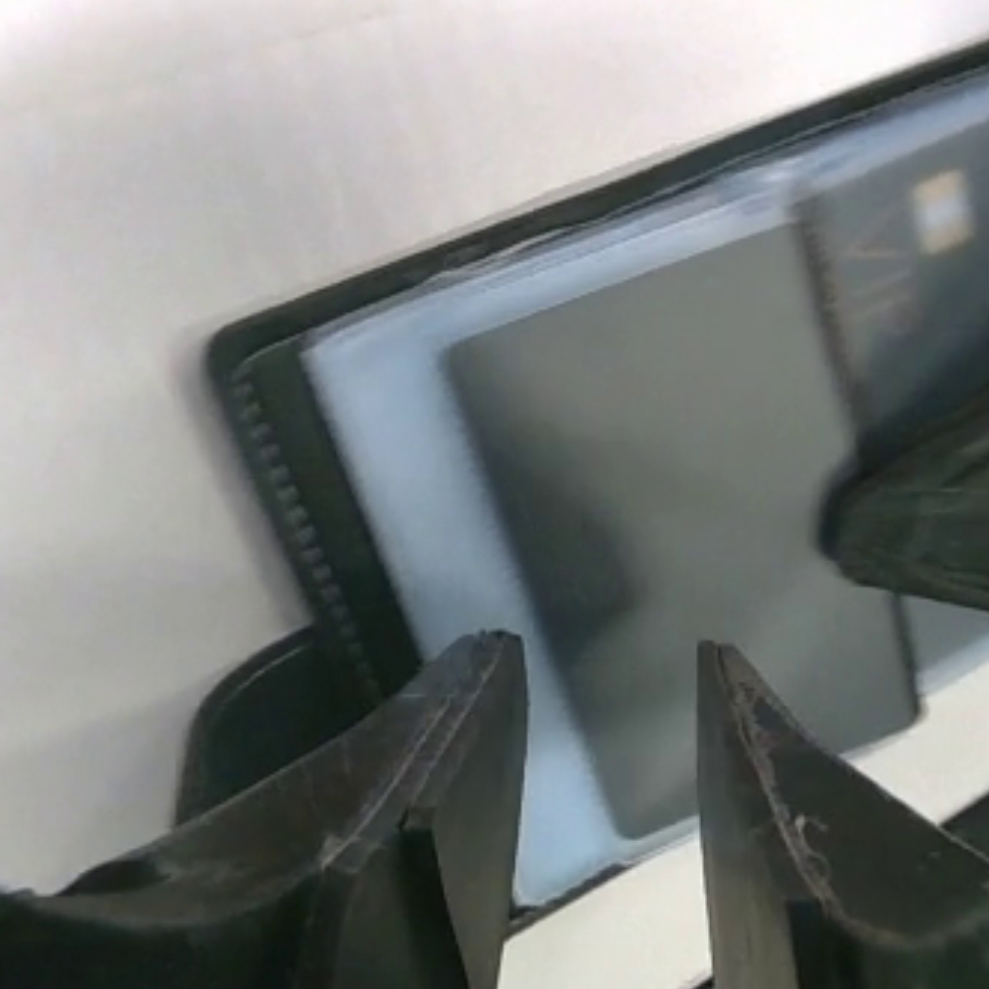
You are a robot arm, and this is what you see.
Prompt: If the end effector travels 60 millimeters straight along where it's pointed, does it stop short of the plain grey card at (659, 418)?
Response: no

